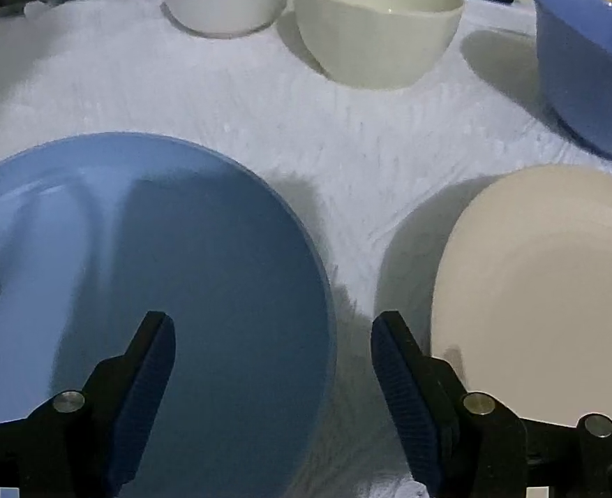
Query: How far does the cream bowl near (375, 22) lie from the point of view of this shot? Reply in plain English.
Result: The cream bowl near (375, 22) lies at roughly 216 mm from the camera.
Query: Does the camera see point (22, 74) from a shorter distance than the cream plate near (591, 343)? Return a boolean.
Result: False
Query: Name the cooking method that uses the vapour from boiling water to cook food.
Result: Steaming
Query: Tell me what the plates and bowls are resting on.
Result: The plates and bowls are resting on a white surface that looks like a tablecloth.
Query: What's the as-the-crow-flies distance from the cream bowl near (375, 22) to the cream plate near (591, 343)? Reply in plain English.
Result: From the cream bowl near (375, 22) to the cream plate near (591, 343) it is 201 mm.
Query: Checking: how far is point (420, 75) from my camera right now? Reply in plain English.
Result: Relative to the camera, point (420, 75) sits at a depth of 272 mm.
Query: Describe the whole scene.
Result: A robot gripper with two black fingers is held over a white, cloth-like surface set with dishes. A blue plate is on the left and a cream plate is on the right. Along the top edge are a whitish container, a pale cream bowl and a blue bowl, all partly cut off.
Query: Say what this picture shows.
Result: The picture shows a blue plate, a cream plate and several bowl-like dishes on a white surface, with black gripper fingers in the foreground.
